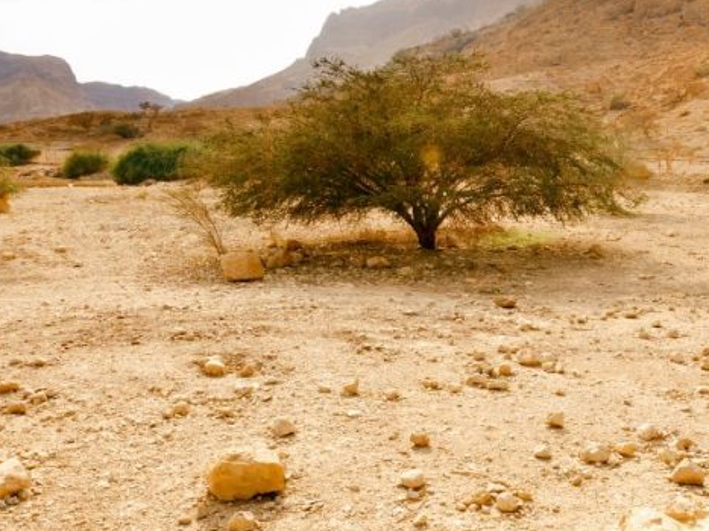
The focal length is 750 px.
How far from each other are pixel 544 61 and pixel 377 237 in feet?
162

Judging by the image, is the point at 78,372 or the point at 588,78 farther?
the point at 588,78

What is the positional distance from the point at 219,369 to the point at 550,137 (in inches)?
282

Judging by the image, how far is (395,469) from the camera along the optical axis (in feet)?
12.0

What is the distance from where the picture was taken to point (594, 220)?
14579 mm

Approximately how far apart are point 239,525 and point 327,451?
827 mm

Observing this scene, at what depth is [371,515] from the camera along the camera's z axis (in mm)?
3223

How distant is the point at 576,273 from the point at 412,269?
211 cm

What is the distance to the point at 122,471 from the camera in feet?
12.7

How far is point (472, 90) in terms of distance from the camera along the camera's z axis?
11.1 meters

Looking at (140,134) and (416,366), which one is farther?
(140,134)

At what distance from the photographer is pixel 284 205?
1163 cm

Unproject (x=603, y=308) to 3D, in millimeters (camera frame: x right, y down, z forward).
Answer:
(2533, 435, 7345)

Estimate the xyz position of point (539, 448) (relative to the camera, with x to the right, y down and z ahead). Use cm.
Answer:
(96, 95, 376)

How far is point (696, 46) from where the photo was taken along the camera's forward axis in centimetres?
4881

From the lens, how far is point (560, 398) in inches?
182

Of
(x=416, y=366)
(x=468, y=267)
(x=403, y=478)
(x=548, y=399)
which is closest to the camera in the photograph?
(x=403, y=478)

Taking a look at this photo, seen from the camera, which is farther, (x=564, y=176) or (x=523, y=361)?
(x=564, y=176)

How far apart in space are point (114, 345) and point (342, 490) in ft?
10.7

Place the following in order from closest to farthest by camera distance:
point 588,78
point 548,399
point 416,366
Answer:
point 548,399, point 416,366, point 588,78

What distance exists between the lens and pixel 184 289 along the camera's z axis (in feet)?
28.6

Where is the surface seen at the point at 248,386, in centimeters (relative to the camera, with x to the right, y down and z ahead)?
(-66, 79, 505)

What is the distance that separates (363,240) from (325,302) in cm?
447
